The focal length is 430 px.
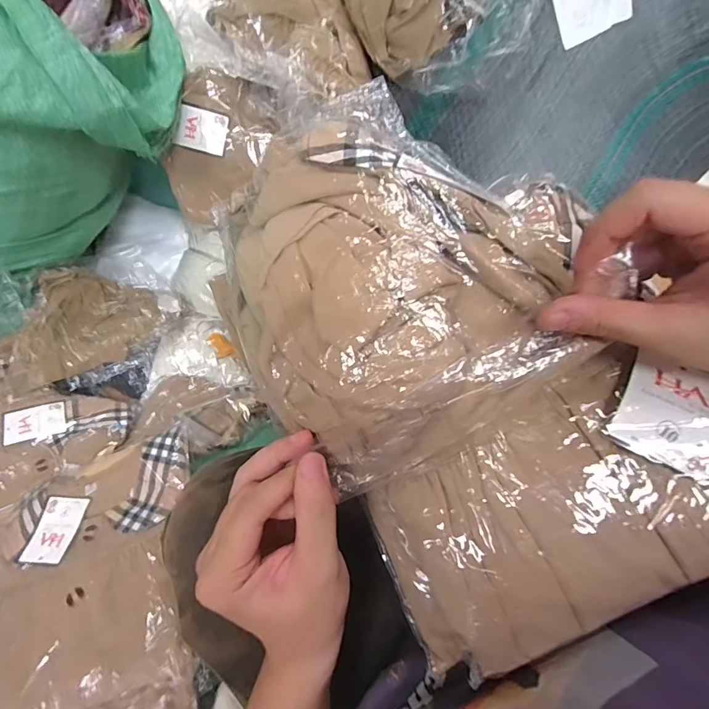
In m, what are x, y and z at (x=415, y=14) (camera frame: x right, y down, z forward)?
(0.078, -0.439, 0.549)

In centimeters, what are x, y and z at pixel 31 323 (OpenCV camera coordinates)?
(-46.6, -4.5, 61.2)

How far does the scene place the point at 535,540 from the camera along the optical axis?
0.774 feet

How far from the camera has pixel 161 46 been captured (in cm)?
58.3

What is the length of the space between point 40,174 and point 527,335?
61.1cm

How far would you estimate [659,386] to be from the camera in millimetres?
249

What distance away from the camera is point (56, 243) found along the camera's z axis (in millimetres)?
658

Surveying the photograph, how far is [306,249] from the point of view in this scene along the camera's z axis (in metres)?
0.262

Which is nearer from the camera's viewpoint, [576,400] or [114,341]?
[576,400]

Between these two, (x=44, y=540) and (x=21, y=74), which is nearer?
(x=21, y=74)

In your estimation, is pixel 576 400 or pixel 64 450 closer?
pixel 576 400

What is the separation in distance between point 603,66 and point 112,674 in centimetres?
93.0

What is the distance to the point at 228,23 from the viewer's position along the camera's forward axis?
0.528m

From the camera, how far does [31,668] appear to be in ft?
1.356

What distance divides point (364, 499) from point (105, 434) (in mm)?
515

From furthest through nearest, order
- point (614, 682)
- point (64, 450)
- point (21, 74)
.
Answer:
point (64, 450) > point (21, 74) > point (614, 682)

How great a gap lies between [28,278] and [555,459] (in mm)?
713

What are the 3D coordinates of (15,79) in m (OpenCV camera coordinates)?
(-0.355, -0.287, 0.444)

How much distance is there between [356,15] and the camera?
59.8 cm

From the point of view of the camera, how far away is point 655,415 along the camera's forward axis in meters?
0.241

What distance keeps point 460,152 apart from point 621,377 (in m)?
0.499

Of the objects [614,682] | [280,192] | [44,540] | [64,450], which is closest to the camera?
[614,682]

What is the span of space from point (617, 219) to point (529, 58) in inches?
20.97
